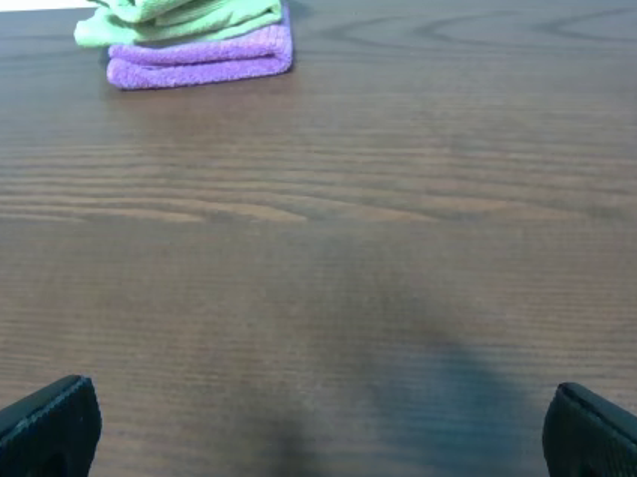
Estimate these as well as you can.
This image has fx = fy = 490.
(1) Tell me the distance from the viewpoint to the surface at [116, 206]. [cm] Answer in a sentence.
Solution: The depth at the surface at [116, 206] is 30.7 centimeters.
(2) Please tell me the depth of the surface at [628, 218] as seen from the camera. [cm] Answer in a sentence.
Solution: The surface at [628, 218] has a depth from the camera of 27.1 centimeters.
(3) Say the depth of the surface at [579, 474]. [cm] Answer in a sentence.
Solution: The surface at [579, 474] sits 8.4 centimeters from the camera.
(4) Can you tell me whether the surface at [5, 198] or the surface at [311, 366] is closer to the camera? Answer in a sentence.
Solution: Of the surface at [5, 198] and the surface at [311, 366], the shallower in depth is the surface at [311, 366].
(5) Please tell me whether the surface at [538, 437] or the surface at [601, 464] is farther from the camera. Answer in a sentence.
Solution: Out of the surface at [538, 437] and the surface at [601, 464], the one further from the camera is the surface at [538, 437].
